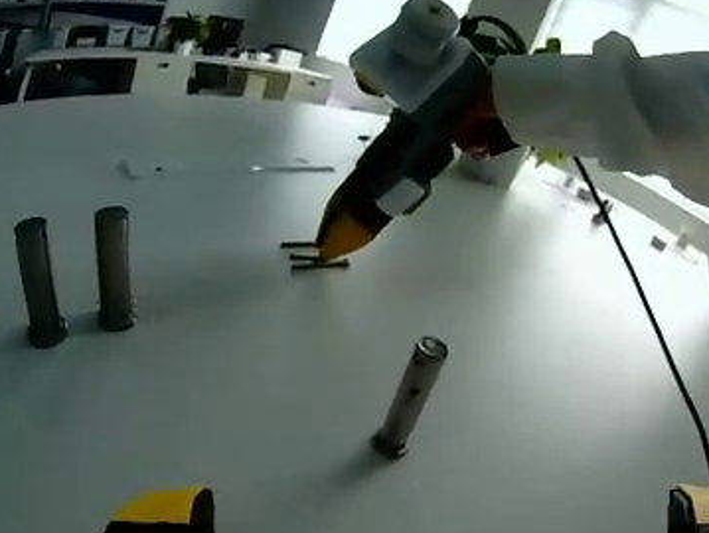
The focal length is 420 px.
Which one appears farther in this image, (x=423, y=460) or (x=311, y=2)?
(x=311, y=2)

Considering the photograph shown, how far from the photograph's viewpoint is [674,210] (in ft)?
6.026

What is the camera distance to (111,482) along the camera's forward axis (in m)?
0.133

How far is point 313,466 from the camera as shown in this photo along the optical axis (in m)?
0.169

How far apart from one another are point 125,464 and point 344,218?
219 mm

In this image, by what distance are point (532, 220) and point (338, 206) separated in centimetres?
48.9

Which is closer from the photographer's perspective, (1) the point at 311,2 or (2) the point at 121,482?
(2) the point at 121,482

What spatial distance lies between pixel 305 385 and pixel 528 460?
129mm

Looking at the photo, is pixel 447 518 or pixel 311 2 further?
pixel 311 2

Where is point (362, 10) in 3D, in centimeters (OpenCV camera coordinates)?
(-3.9, -253.2, 360.0)

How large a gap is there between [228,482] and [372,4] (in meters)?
4.257

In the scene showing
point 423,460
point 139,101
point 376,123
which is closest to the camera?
point 423,460

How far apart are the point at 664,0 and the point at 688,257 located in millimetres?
1939

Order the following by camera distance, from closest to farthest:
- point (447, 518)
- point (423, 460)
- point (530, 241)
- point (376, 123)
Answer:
point (447, 518) < point (423, 460) < point (530, 241) < point (376, 123)

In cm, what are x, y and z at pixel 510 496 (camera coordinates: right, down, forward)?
(7.3, 11.3, 17.2)

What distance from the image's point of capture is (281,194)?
45.5cm

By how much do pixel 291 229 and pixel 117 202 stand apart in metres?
0.173

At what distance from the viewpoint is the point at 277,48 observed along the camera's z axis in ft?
11.949

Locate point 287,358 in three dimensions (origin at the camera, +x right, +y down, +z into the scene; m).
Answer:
(-0.039, 0.050, 0.230)

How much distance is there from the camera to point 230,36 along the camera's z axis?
3.317m

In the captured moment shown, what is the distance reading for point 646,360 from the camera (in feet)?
1.103

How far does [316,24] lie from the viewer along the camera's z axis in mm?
4083

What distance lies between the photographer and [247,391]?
0.654 ft
